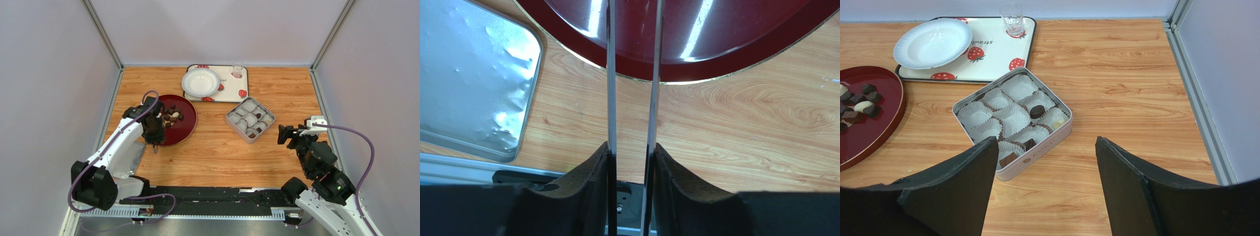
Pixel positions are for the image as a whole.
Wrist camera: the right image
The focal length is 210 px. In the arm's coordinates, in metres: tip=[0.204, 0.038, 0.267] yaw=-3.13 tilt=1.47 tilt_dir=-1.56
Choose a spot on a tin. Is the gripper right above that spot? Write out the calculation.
Tin: at (1012, 120)
Going straight down, the gripper lands at: (1056, 209)
Gap right in the image: about -0.086 m
Gap up in the image: about 0.170 m
Image right, in the arm's axes = (cos(yaw), sin(yaw)) = (cos(-3.13), sin(-3.13)) = (-1.000, -0.012)
Image up, in the arm's axes = (-sin(yaw), cos(yaw)) = (0.012, -1.000)
Move = gap right * image right + gap up * image up = -0.086 * (-1.000, -0.012) + 0.170 * (0.012, -1.000) = (0.088, -0.169) m
New position = tip + move = (0.204, 0.038) + (0.088, -0.169) = (0.292, -0.131) m
Distance to move = sqrt(0.088^2 + (-0.169)^2) = 0.191 m
Lined up (within 0.02 m)? 0.191 >= 0.02, so no
